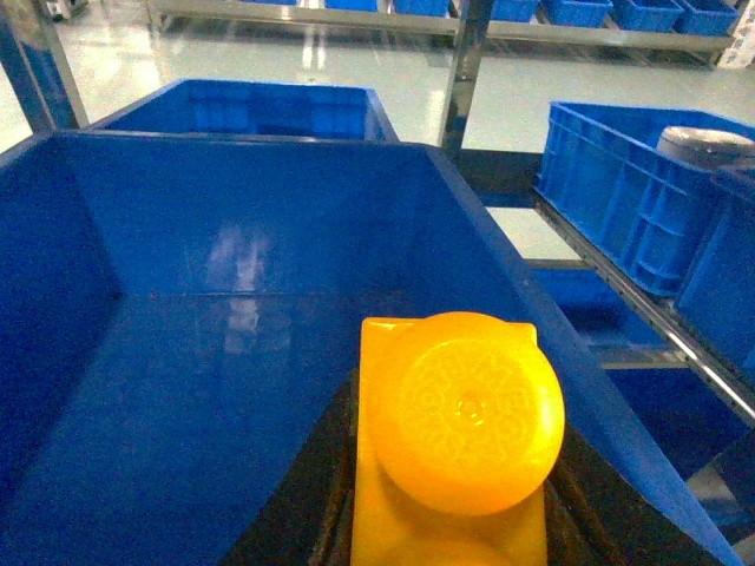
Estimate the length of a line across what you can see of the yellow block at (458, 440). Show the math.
Physical size: about 2.9 cm
Edge pixels: (358, 436), (559, 445)
Size in the image = sqrt((559 - 358)^2 + (445 - 436)^2) = 201 px
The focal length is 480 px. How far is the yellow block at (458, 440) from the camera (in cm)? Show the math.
Depth = focal length * physical size / size in the image = 480 * 2.9 / 201 = 6.9 cm
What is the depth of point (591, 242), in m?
0.76
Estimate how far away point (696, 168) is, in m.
0.52
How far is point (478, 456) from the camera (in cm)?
6.3
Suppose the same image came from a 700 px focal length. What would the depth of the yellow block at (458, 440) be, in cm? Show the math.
Depth = focal length * physical size / size in the image = 700 * 2.9 / 201 = 10.1 cm
